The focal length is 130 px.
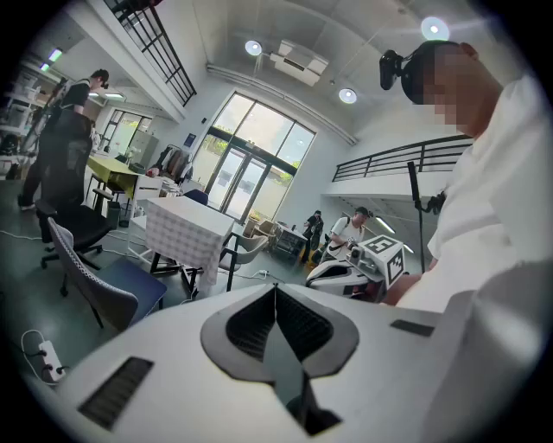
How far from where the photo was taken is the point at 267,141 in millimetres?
4180

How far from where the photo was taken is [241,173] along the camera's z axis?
428.9cm

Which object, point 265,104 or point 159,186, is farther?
point 265,104

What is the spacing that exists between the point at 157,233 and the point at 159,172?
361.7cm

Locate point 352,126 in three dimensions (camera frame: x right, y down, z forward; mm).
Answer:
(3016, -3742, 3993)

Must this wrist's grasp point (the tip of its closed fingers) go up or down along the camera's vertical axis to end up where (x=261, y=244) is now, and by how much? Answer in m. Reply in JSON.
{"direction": "down", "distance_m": 0.159}

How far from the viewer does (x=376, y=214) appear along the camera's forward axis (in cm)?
387.4

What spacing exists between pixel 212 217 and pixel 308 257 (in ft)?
9.524

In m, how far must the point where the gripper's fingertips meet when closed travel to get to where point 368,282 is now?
0.168

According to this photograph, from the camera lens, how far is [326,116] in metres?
3.820

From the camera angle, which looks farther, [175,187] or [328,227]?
[328,227]

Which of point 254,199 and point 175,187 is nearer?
point 175,187

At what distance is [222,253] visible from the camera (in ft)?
3.429

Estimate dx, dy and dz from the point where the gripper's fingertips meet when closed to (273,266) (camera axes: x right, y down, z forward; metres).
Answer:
(-0.055, 0.882, 2.553)

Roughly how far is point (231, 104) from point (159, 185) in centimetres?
471.0

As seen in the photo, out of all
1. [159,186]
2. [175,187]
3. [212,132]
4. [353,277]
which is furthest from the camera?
[212,132]

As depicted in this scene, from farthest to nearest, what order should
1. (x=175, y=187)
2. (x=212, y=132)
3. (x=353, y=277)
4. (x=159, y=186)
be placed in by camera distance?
(x=212, y=132) > (x=175, y=187) > (x=159, y=186) > (x=353, y=277)

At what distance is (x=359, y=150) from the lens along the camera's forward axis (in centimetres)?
359.4

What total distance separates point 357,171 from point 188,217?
429.2 cm

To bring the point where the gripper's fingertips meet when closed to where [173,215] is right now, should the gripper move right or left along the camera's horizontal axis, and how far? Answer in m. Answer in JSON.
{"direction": "left", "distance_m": 0.767}

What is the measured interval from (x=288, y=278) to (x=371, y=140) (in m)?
4.572

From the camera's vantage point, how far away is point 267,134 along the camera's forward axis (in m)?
4.138

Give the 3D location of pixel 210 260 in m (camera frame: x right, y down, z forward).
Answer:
(-0.512, 0.302, 0.943)

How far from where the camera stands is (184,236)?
34.27 inches

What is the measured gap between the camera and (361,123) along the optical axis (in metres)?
3.712

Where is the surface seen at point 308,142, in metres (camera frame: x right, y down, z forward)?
(1.239, -2.994, 4.359)

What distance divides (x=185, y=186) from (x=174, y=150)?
1.236 metres
